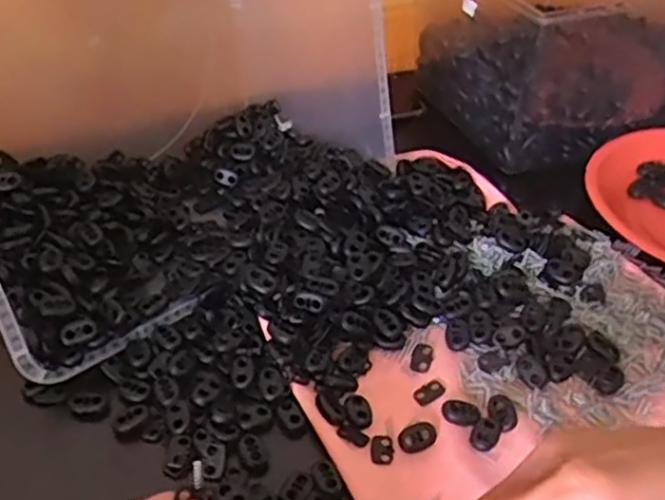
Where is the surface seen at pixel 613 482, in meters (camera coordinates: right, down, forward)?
(0.091, 0.076, 0.231)

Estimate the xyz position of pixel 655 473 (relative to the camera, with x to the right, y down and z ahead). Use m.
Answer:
(0.107, 0.074, 0.235)

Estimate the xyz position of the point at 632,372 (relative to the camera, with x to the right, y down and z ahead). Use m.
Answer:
(0.183, 0.075, 0.436)

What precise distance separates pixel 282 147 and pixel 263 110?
4.2cm

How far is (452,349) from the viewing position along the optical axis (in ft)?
1.443

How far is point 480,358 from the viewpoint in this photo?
0.436 m

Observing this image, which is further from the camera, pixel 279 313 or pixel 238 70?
pixel 238 70

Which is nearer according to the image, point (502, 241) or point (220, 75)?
point (502, 241)

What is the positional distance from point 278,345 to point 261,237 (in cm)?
8.7

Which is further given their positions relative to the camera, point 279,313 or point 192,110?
point 192,110

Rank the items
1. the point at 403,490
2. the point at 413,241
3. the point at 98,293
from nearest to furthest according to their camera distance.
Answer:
the point at 403,490 → the point at 98,293 → the point at 413,241

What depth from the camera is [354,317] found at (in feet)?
1.466

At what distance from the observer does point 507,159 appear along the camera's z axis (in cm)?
59.1

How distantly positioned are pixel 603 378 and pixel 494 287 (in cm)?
8.6

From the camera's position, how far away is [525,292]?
0.470 meters

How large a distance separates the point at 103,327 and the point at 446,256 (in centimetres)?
22.6

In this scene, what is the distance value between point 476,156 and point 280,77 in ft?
0.610

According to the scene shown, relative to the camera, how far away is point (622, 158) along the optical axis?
600 mm

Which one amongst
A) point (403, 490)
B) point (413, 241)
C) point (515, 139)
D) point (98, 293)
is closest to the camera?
point (403, 490)

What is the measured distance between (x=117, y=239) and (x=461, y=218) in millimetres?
241

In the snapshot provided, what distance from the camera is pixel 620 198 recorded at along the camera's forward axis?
0.576 m

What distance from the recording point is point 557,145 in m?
0.602

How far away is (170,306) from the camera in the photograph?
17.79 inches
